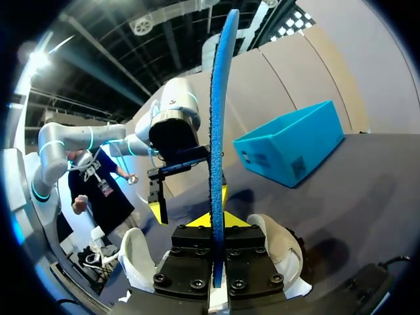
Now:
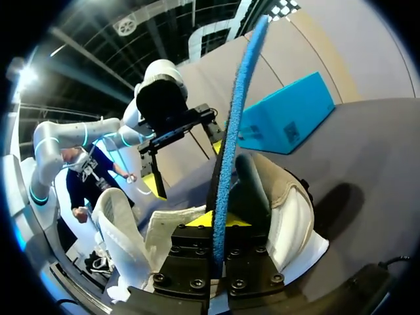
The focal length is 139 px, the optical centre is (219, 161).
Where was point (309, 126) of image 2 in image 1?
[316, 159]
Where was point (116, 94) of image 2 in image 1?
[127, 93]
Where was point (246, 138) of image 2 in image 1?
[253, 162]
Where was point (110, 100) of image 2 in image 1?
[120, 97]
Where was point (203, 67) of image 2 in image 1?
hidden
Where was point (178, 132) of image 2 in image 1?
[186, 166]
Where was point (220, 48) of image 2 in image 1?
[234, 59]
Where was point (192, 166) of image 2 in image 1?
[195, 176]
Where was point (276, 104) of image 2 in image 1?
[287, 138]
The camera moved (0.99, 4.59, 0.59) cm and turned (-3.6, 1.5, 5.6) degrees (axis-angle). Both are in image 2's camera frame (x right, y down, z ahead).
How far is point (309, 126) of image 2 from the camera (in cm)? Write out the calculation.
In image 1: (316, 159)
Lens distortion: too large to triangulate
Depth ≈ 30.9 cm
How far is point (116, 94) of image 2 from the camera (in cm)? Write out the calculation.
In image 1: (127, 93)
Lens distortion: too large to triangulate
Depth ≈ 404.2 cm
